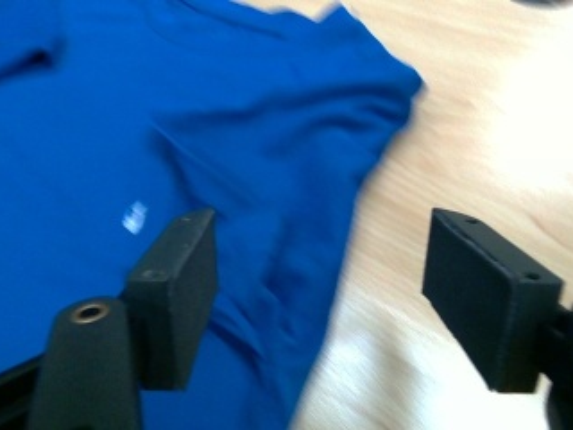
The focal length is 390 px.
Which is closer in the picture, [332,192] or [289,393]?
[289,393]

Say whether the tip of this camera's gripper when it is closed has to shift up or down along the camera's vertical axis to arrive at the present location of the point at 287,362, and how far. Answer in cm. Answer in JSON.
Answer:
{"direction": "down", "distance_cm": 4.0}

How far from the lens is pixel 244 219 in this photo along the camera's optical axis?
0.156m

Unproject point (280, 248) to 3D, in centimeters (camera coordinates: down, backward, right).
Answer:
(1.3, -14.8, -0.2)

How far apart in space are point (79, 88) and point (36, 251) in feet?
0.326

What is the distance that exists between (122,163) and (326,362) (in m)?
0.124

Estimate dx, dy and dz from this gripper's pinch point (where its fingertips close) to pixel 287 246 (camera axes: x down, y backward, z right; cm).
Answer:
(0.5, -3.6, -0.9)

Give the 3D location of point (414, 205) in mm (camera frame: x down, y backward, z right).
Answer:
(-4, -159, 52)

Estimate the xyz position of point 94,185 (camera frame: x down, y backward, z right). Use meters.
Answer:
(-0.013, -0.171, -0.085)

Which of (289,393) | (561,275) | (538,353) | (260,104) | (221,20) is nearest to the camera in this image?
(538,353)

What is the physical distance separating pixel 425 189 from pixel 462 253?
0.086m

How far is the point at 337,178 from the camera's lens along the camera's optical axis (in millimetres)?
164

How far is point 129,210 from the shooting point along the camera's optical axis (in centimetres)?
16.2

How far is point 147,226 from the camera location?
157mm

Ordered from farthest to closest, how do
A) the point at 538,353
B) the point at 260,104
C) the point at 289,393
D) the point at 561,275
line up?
the point at 260,104 → the point at 561,275 → the point at 289,393 → the point at 538,353

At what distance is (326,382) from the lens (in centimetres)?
12.4

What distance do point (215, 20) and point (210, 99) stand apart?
72 mm

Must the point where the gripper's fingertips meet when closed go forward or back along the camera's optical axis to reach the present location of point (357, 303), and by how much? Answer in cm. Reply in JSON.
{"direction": "forward", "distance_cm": 2.5}

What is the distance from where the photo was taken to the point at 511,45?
21.4cm

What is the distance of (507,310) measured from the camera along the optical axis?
0.069 meters

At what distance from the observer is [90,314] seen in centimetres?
6.5

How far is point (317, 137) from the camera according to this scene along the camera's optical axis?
178mm

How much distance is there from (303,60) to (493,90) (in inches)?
3.87

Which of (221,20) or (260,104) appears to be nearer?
(260,104)

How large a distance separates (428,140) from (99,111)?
16.3 cm

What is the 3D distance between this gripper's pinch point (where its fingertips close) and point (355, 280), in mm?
38

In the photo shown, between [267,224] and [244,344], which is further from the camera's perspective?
[267,224]
